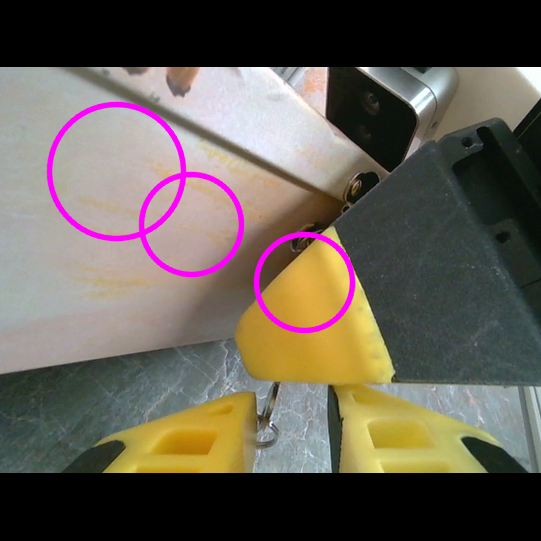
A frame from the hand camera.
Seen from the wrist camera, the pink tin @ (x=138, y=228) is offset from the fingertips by 28 millimetres left.
